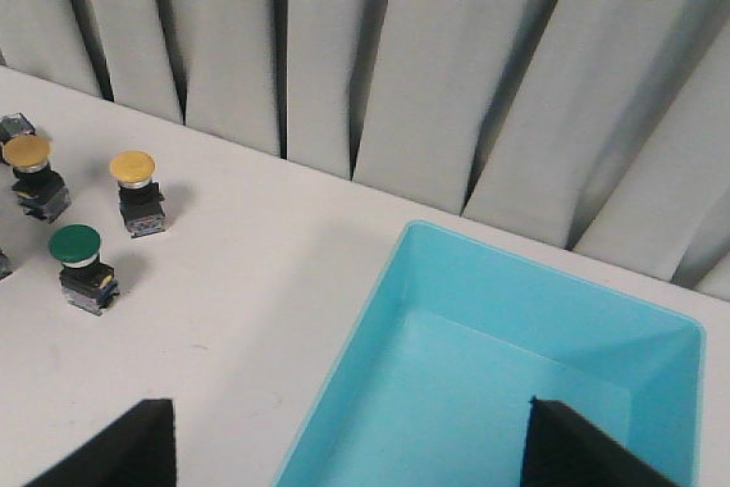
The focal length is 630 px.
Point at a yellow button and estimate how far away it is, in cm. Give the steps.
Position in the image: (132, 167)
Edges: (109, 167), (154, 167)
Apparent size = 154 - 109 = 45 px
True size ≈ 3.8 cm
Depth = focal length · true size / apparent size = 630 · 3.8 / 45 = 53.2 cm
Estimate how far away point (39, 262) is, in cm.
57.7
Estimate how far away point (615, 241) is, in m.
0.63
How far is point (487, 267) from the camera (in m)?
0.52
